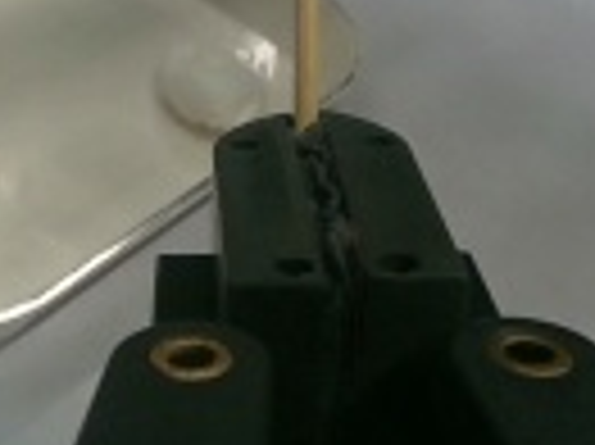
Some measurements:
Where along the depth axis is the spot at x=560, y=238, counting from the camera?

About 244 mm.

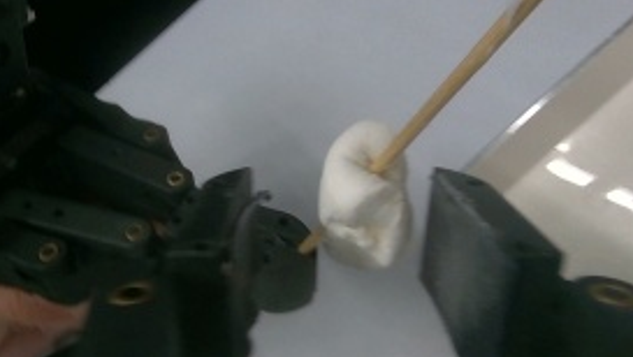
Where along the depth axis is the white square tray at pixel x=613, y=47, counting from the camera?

About 181 mm.

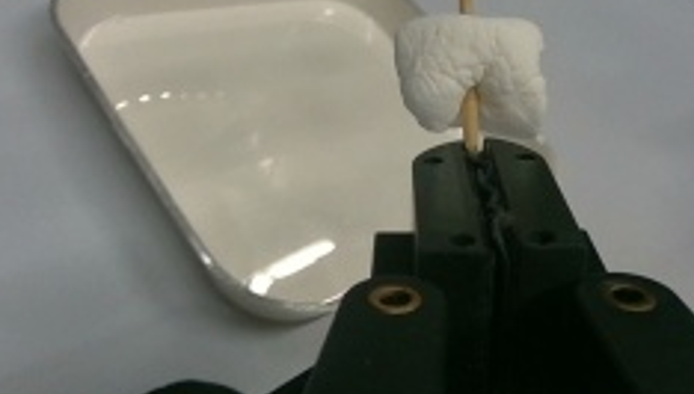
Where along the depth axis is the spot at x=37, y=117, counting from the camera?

About 207 mm.

